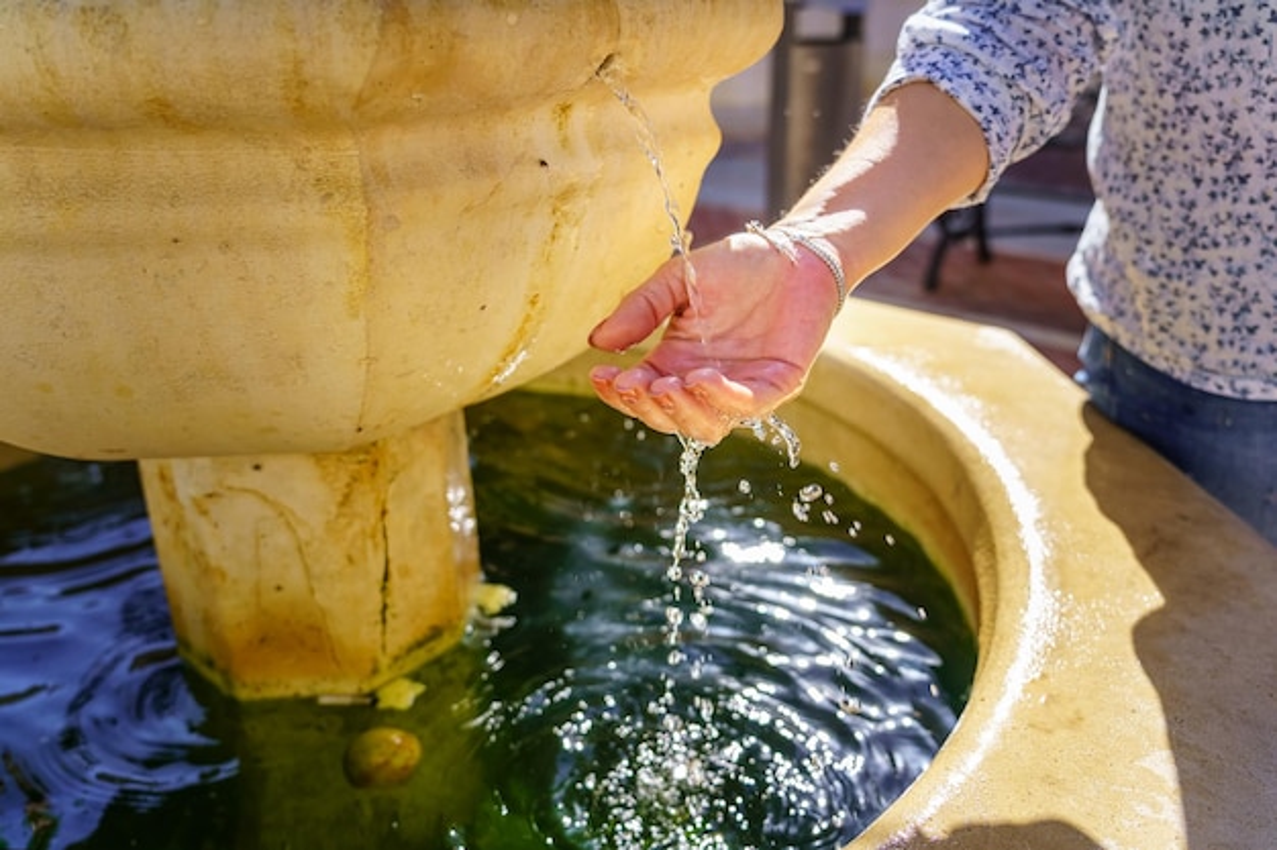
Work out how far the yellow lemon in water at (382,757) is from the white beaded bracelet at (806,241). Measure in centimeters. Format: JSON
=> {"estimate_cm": 45}
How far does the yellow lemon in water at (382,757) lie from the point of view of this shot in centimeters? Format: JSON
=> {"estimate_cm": 126}
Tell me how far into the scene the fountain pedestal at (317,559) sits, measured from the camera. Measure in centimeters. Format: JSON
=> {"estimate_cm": 132}
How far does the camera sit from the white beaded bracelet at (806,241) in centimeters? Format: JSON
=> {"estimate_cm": 111}
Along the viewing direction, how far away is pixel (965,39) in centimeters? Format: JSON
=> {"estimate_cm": 122}
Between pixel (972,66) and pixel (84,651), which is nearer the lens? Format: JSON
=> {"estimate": "pixel (972,66)"}
